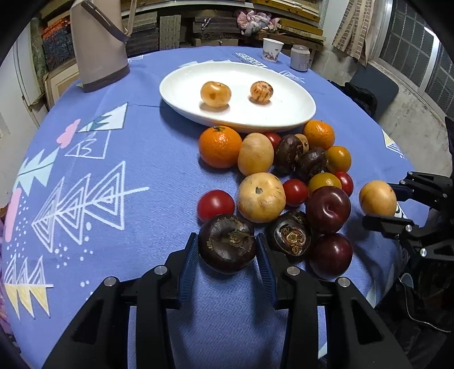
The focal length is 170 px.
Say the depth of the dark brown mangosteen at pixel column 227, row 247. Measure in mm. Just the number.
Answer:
107
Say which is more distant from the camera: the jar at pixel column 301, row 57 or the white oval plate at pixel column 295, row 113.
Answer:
jar
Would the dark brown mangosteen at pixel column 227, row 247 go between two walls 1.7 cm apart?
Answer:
No.
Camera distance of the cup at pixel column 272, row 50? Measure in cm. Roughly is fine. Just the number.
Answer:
42
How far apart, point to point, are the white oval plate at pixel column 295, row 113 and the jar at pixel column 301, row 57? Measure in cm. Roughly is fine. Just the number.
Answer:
36
